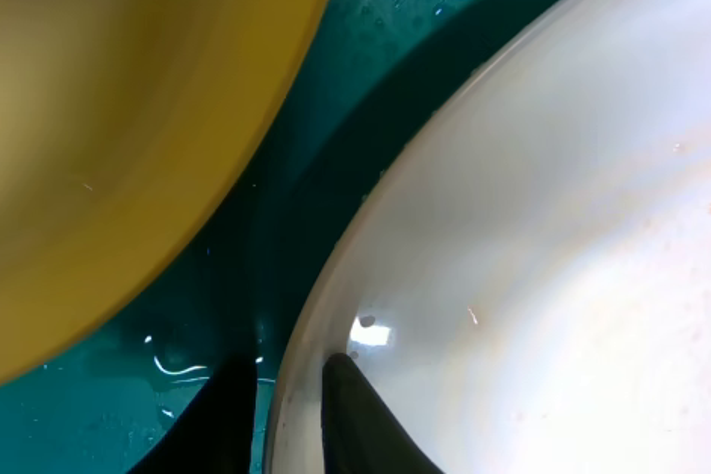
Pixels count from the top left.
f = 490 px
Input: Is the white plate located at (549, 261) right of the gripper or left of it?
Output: Right for the white plate located at (549, 261).
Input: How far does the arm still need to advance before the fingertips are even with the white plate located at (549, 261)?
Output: Around 1.0 centimeters to go.
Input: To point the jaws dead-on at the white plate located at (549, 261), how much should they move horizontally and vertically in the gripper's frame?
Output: Move 5.2 centimeters to the right and 2.0 centimeters up.
